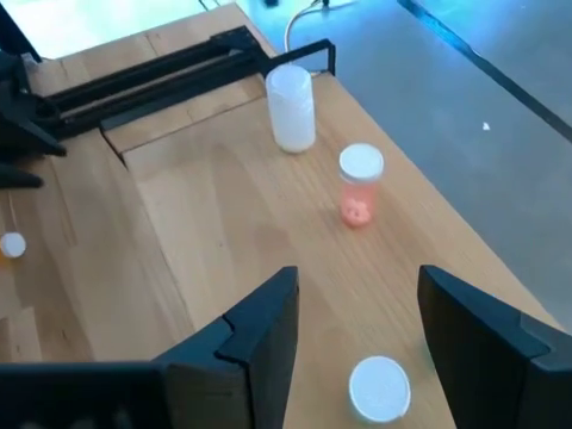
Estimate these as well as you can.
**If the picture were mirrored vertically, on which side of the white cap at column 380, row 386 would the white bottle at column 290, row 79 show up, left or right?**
left

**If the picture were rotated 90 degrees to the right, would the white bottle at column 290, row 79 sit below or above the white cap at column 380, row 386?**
above

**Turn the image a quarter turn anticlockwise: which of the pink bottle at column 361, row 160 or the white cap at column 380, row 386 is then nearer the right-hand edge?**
the white cap

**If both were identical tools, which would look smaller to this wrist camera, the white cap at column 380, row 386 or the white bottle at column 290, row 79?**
the white bottle

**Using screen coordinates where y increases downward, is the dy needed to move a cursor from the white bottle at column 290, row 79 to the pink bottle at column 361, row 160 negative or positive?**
positive

